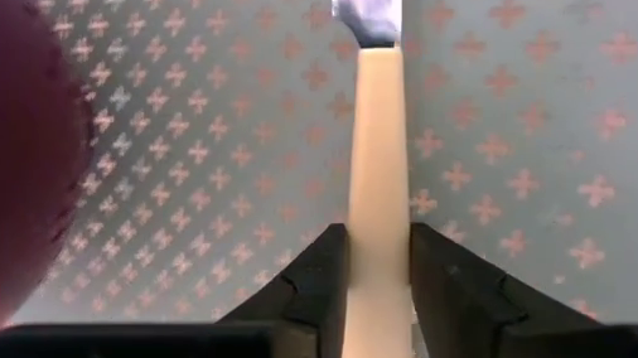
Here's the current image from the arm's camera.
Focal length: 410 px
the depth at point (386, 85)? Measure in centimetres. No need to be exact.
~10 cm

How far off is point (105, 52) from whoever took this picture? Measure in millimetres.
~141 mm

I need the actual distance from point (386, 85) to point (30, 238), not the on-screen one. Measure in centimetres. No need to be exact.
~9 cm

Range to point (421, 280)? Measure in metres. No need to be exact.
~0.09 m

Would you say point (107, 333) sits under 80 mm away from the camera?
Yes

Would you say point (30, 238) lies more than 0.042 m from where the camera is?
Yes

